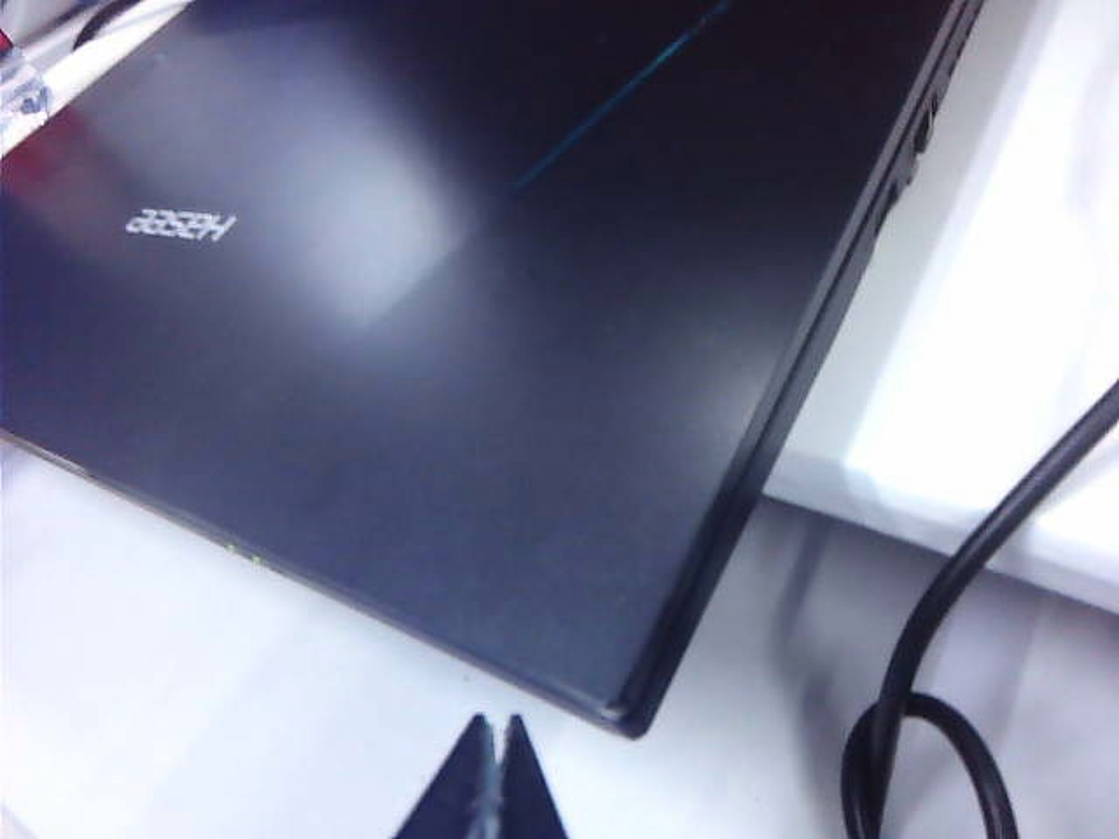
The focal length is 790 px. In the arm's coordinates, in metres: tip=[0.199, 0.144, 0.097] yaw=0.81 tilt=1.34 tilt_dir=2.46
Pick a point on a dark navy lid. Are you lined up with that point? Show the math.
Dark navy lid: at (437, 315)
Spot straight below the gripper: (528, 760)
Offset right in the image ≈ -0.023 m
Offset up in the image ≈ 0.093 m
Image right, in the arm's axes = (cos(yaw), sin(yaw)) = (cos(0.81), sin(0.81)) = (0.689, 0.724)
Image up, in the arm's axes = (-sin(yaw), cos(yaw)) = (-0.724, 0.689)
Move = offset right · image right + offset up · image up = -0.023 · (0.689, 0.724) + 0.093 · (-0.724, 0.689) = (-0.083, 0.047) m
Goal = tip + move = (0.199, 0.144) + (-0.083, 0.047) = (0.116, 0.191) m
Distance to move = √((-0.083)² + 0.047²) = 0.095 m
Lined up (within 0.02 m)? 0.095 ≥ 0.02, so no
